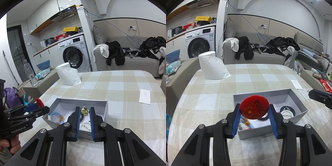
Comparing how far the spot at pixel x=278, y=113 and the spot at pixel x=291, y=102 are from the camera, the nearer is the spot at pixel x=278, y=113.
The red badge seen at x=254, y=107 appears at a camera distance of 10 cm.
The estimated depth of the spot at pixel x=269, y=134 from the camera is 16 cm.
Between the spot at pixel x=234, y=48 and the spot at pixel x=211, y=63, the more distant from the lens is the spot at pixel x=234, y=48.
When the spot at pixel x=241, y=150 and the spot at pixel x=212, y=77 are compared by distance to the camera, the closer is the spot at pixel x=241, y=150.
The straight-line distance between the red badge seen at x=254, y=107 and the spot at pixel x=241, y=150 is 12 cm.
